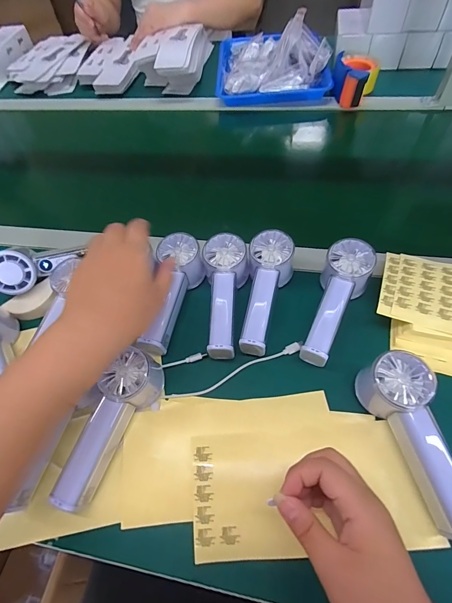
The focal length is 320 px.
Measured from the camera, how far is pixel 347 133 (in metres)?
0.706

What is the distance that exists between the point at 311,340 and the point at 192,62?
0.709 m

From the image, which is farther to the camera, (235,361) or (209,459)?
(235,361)

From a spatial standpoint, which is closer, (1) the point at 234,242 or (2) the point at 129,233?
(2) the point at 129,233

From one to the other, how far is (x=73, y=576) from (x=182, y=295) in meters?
0.543

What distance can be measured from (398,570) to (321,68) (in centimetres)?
85.8

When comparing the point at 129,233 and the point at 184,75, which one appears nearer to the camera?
the point at 129,233

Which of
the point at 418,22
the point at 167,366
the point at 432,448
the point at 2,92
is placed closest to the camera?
the point at 432,448

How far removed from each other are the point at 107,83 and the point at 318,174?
2.172 feet

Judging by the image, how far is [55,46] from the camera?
90.0 cm

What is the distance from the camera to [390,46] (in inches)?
27.63

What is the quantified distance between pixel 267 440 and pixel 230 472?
0.049 m

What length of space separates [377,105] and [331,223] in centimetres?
46.2

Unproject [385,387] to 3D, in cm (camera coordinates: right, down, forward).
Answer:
(15.1, 8.1, 30.4)

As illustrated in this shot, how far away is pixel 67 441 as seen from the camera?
1.134 ft

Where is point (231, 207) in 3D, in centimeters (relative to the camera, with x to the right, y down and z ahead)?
(2.3, -37.1, 127.5)

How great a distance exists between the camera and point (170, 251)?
1.365 feet

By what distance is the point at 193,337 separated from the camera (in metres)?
0.436

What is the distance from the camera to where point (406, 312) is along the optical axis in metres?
0.363

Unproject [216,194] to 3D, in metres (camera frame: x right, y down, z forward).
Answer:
(-0.038, -0.431, 1.304)

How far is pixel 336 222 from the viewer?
3.574 feet

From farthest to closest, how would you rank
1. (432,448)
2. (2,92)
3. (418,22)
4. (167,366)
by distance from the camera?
(2,92), (418,22), (167,366), (432,448)

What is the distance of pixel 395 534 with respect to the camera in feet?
0.720
